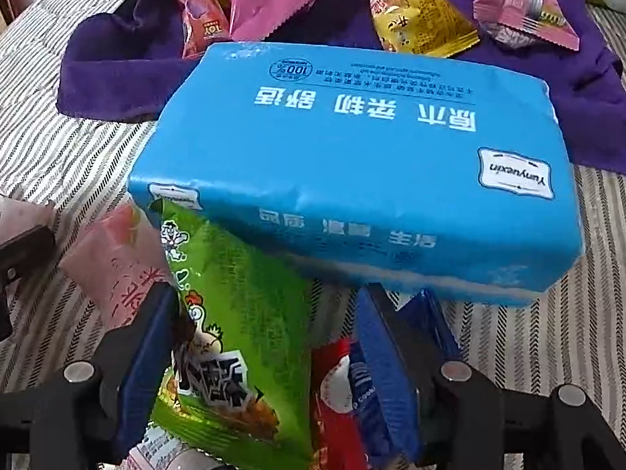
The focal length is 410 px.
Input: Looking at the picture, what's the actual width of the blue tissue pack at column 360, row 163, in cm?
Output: 9.2 centimetres
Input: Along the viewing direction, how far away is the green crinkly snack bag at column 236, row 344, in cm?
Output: 9.8 centimetres
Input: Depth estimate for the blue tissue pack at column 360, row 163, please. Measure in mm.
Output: 125 millimetres
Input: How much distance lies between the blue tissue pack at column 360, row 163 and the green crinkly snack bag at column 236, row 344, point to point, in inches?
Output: 2.6 inches
